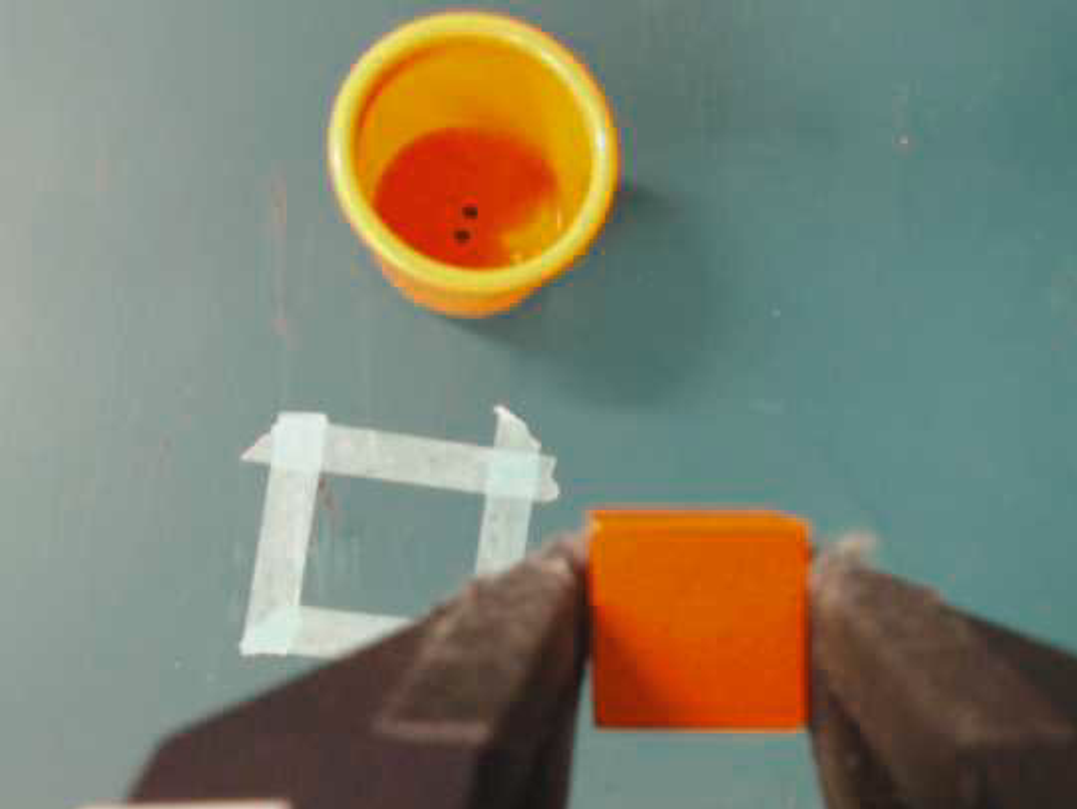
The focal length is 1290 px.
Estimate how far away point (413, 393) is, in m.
0.316
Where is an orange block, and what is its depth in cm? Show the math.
Location: (697, 592)
Endpoints: (699, 513), (699, 728)
Size in pixels = 728 - 513 = 215 px
Real size ≈ 2.5 cm
Distance = focal length · real size / size in pixels = 1290 · 2.5 / 215 = 15.0 cm
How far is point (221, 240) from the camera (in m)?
0.308
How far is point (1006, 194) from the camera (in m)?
0.343
